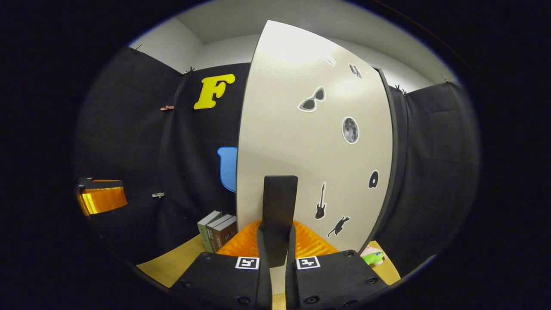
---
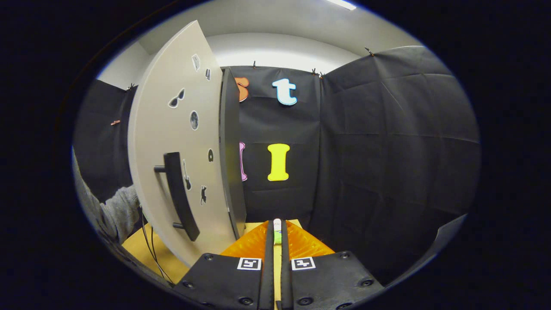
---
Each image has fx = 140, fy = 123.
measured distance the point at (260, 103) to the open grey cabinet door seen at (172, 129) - 33.6 inches.
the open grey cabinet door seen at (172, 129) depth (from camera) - 6.2 inches.
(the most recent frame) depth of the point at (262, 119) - 36.7 inches.
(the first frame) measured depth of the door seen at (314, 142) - 6.2 inches.
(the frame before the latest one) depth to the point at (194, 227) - 29.4 inches.
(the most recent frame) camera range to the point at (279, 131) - 38.3 inches.
